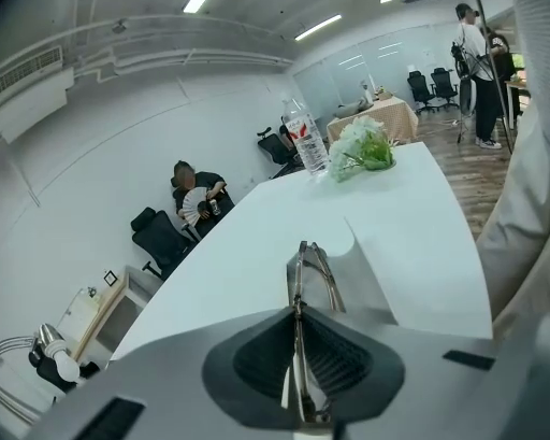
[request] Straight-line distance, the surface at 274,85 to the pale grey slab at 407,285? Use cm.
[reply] Around 536.0cm, point to point.
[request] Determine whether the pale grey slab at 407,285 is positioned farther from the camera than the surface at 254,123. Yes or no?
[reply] No.
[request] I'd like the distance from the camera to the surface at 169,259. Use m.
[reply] Approximately 1.804m.
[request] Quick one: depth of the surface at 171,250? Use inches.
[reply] The surface at 171,250 sits about 72.2in away.
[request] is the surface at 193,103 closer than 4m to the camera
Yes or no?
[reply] Yes.
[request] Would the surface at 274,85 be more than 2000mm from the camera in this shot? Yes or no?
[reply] Yes.
